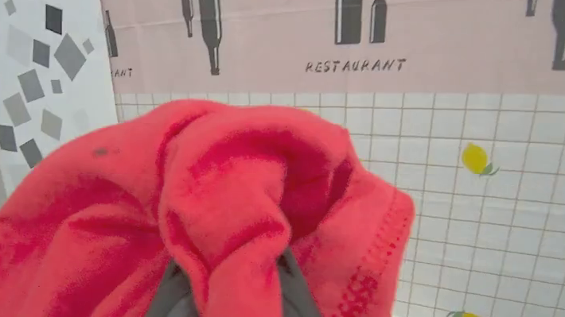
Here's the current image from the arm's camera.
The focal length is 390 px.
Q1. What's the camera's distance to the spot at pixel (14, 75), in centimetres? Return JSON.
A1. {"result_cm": 99.9}

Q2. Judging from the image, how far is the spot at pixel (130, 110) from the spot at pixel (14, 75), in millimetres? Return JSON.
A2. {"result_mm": 400}

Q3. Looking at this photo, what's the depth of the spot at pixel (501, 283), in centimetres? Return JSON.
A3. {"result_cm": 77.9}

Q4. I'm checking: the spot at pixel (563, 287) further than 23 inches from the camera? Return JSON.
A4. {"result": true}

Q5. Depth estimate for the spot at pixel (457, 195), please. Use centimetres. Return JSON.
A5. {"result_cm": 76.2}

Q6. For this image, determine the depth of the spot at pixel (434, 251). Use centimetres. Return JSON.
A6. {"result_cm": 80.2}

